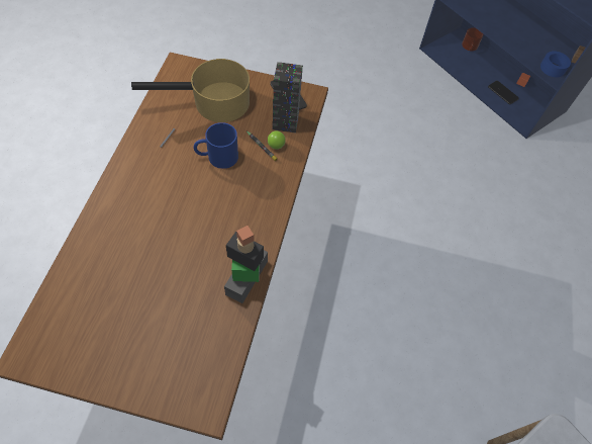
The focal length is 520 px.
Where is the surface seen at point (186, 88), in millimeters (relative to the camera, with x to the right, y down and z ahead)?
(-317, -386, 1502)

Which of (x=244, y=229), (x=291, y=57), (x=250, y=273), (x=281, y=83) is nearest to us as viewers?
(x=244, y=229)

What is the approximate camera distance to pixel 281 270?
206.0 centimetres

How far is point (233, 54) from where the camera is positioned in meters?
2.671

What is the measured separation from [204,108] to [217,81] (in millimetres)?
153

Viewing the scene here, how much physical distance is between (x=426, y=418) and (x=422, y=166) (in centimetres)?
110.0

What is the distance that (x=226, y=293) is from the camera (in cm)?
126.4

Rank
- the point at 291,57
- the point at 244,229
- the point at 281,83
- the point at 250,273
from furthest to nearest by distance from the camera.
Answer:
the point at 291,57, the point at 281,83, the point at 250,273, the point at 244,229

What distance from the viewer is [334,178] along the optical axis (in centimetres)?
230.4

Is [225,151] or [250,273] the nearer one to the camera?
[250,273]

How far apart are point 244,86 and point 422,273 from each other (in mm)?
1036

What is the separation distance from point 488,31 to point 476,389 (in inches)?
62.26

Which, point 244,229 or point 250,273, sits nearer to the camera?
point 244,229

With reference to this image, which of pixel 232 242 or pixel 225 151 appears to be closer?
pixel 232 242

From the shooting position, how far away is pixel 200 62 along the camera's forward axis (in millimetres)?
1683

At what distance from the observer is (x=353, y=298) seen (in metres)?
2.015

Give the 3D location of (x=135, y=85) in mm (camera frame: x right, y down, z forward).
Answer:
(-448, -381, 1452)

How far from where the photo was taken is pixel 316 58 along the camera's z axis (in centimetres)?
268.9

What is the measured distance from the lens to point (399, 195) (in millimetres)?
2276

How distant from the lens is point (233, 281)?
1.238 metres

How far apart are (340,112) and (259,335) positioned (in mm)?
1167

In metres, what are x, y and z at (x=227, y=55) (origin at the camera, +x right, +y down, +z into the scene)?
(-0.350, -0.855, 2.664)

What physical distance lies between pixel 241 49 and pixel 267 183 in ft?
4.863
